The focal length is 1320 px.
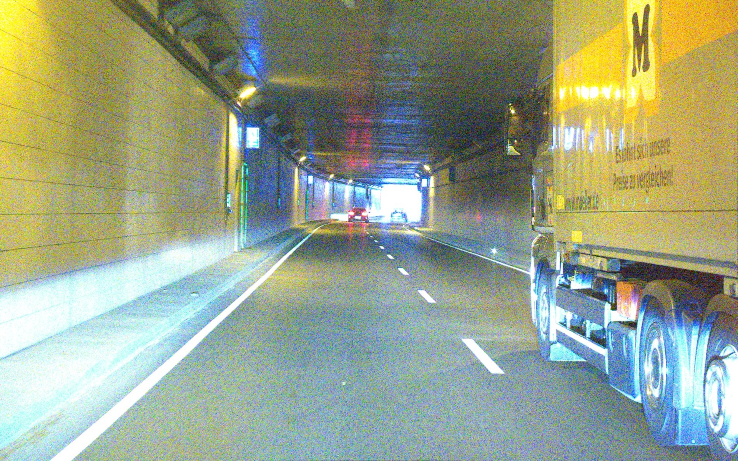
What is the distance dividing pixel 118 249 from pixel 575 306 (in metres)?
6.11

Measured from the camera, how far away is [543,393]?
11.1 m

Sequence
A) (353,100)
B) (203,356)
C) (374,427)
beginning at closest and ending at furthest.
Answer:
1. (374,427)
2. (203,356)
3. (353,100)

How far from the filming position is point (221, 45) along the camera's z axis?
84.4 ft

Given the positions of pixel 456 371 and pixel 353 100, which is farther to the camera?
pixel 353 100

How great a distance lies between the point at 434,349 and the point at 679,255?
255 inches

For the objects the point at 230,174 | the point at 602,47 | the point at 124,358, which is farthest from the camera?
the point at 230,174

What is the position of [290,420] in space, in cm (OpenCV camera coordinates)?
(-56, 141, 962)

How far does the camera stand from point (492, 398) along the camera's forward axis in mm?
10929

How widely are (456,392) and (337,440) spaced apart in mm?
2471

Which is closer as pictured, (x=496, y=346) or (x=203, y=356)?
(x=203, y=356)

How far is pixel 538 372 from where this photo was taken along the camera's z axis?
40.9ft

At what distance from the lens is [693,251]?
307 inches

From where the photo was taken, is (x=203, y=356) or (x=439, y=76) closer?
(x=203, y=356)

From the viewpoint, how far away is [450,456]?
830 cm

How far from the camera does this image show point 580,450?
8.56 metres

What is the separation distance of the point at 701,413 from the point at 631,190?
2.12 meters

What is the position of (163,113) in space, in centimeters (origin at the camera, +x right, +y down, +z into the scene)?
(-295, -163, 1915)

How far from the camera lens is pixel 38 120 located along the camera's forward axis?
11.8m

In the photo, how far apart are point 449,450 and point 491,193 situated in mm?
50490

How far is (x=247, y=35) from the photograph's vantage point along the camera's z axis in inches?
954

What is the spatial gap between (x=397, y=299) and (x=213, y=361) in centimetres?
892

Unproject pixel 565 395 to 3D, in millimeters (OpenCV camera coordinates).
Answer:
(1686, 1428, 11169)
